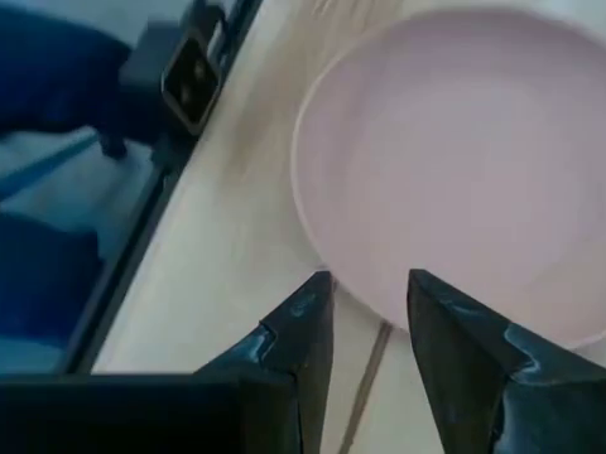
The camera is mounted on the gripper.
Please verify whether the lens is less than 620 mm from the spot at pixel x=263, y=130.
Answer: Yes.
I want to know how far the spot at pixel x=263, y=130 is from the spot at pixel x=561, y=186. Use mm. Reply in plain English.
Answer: Roughly 173 mm in a straight line.
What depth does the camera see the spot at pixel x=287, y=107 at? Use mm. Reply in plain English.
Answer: Somewhere near 256 mm.
